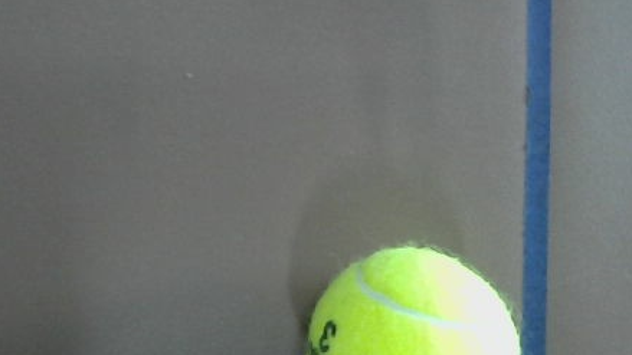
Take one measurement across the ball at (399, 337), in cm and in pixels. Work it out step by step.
Real size ≈ 6.5 cm
Edge pixels: (308, 337), (517, 337)
Size in pixels = 517 - 308 = 209 px
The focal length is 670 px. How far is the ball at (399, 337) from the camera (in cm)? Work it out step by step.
Distance from the camera = focal length * real size / size in pixels = 670 * 6.5 / 209 = 20.8 cm
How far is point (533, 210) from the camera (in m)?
0.26
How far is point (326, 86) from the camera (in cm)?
25.2
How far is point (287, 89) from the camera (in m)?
0.25
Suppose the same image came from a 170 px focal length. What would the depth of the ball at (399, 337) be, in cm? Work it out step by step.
Distance from the camera = focal length * real size / size in pixels = 170 * 6.5 / 209 = 5.3 cm
